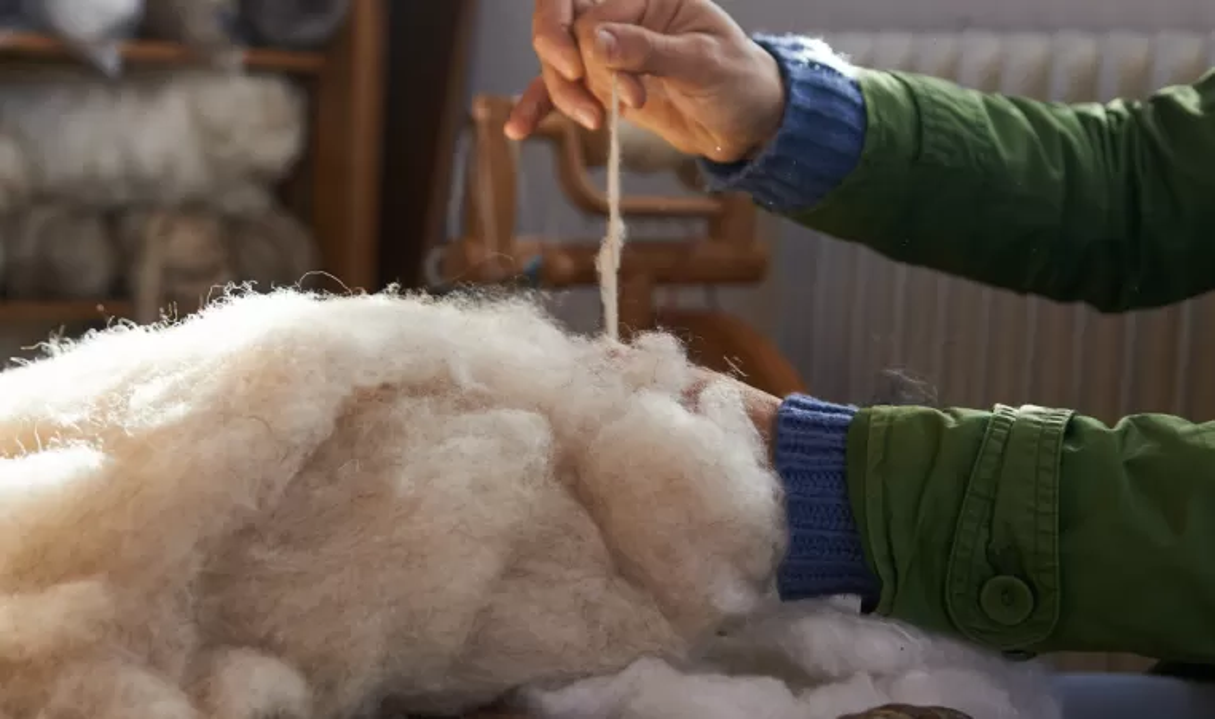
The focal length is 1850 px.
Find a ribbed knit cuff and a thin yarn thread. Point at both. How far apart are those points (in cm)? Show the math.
Ribbed knit cuff: at (818, 504), depth ≈ 91.6 cm
Thin yarn thread: at (614, 225), depth ≈ 105.9 cm
Offset across the image ≈ 17.9 cm
Depth offset = 105.9 − 91.6 = 14.3 cm
Straight-line distance = √(offset across the image² + depth offset²) = √(17.9² + 14.3²) = 22.9 cm
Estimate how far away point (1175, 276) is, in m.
1.293
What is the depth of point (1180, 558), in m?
0.900
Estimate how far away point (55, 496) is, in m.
0.841
